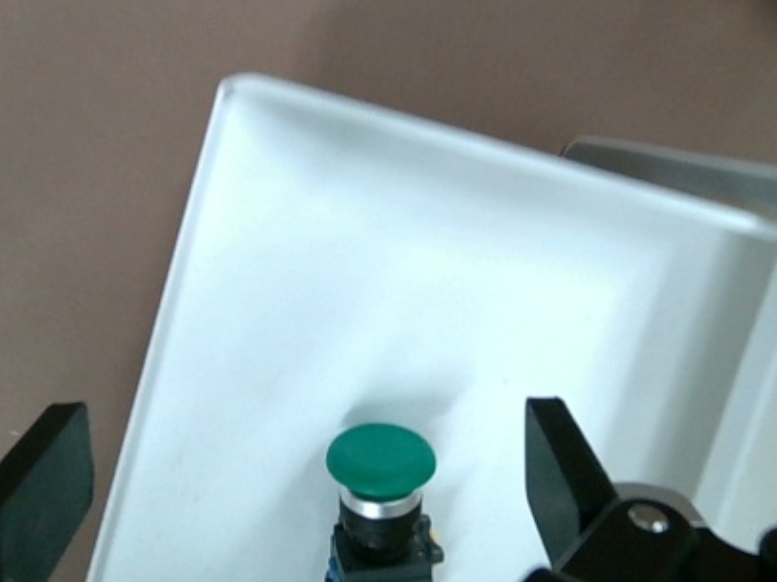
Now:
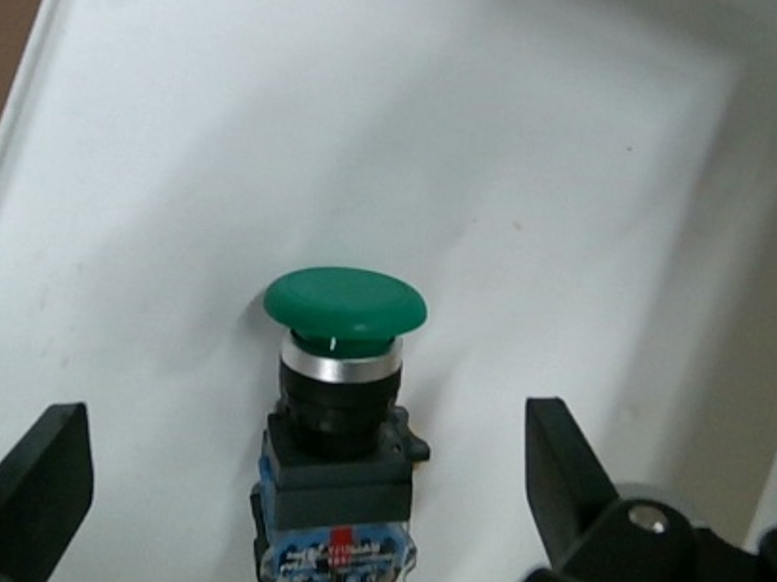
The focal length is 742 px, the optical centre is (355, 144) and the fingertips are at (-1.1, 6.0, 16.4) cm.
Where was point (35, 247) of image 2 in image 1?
[173, 426]
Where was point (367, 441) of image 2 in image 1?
[401, 550]
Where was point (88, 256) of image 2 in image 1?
[208, 429]
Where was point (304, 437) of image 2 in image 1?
[358, 550]
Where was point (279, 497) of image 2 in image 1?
out of view
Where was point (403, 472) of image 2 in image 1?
[426, 571]
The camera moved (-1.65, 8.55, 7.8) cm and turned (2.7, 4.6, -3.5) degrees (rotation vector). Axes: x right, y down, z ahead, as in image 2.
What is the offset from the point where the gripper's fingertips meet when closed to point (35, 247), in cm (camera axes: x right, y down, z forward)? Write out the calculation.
In image 1: (173, 426)
Lens distortion: small
Without the rotation = (173, 426) rotated by (-2.7, -4.6, 3.5) degrees = (85, 460)
Shift in y = 460 - 247 = 213 px
Pixels from centre = 460 - 144 = 316 px
Depth = (focal length * move down - pixels from centre * move ahead) / shift = (742 * 8.55 - 316 * 7.8) / 213 = (6344.1 - 2464.8) / 213 = 3879.3 / 213 = 18.2 cm
Right of the camera = (x - centre x) * depth / focal length = (35 - 355) * 18.2 / 742 = -7.8 cm
Down from the camera = (y - centre y) * depth / focal length = (247 - 144) * 18.2 / 742 = 2.5 cm
Offset = (right, down, depth) - fingertips = (-7.8, 2.5, 18.2) - (-1.1, 6.0, 16.4) = (-6.7, -3.5, 1.8) cm
Between the fingers? no
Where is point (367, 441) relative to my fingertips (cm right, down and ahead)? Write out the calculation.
In image 1: (401, 550)
Lens distortion: small
Without the rotation = (401, 550) rotated by (-2.7, -4.6, 3.5) degrees = (315, 597)
Shift in y = 597 - 441 = 156 px
Pixels from centre = 597 - 144 = 453 px
Depth = (focal length * move down - pixels from centre * move ahead) / shift = (742 * 8.55 - 453 * 7.8) / 156 = (6344.1 - 3533.4) / 156 = 2810.7 / 156 = 18.0 cm
Right of the camera = (x - centre x) * depth / focal length = (367 - 355) * 18.0 / 742 = 0.3 cm
Down from the camera = (y - centre y) * depth / focal length = (441 - 144) * 18.0 / 742 = 7.2 cm
Offset = (right, down, depth) - fingertips = (0.3, 7.2, 18.0) - (-1.1, 6.0, 16.4) = (1.4, 1.2, 1.6) cm
Between the fingers? maybe
